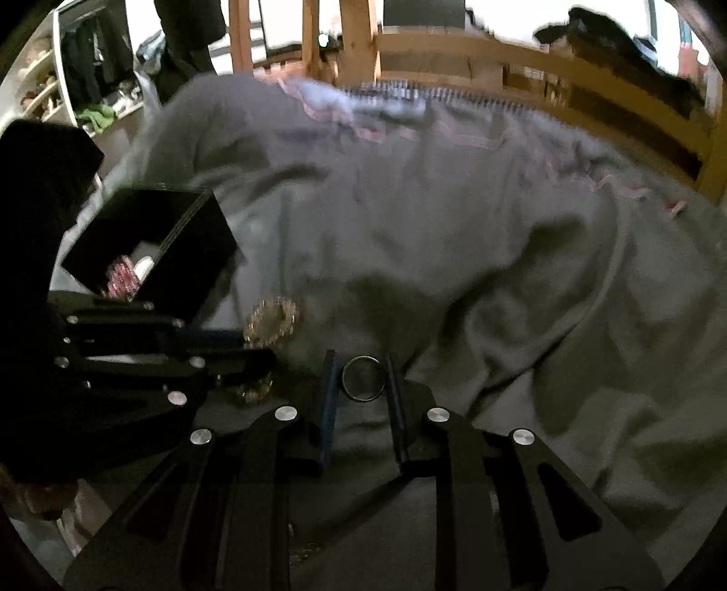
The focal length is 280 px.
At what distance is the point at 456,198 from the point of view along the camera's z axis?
20.1 cm

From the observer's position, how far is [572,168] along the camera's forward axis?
0.885 feet

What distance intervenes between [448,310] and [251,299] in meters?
0.128

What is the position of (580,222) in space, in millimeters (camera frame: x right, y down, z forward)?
(177, -59, 174)

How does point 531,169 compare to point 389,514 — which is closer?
point 389,514

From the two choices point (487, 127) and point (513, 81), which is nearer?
point (487, 127)

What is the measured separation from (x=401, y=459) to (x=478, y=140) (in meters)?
0.334

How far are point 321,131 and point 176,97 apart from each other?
0.209 meters

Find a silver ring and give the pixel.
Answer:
(363, 378)

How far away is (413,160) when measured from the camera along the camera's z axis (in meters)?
0.252

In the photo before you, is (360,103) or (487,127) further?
(360,103)

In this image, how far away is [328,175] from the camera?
276 millimetres

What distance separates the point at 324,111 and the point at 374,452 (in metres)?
0.418

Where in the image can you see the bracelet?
(271,321)

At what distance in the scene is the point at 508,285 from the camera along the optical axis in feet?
0.554

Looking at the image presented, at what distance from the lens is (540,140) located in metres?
0.284

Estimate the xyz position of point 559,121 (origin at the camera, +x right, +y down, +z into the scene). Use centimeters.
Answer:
(46.4, -41.1, 44.7)

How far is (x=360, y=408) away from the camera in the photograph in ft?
0.450

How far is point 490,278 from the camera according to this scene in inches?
6.40
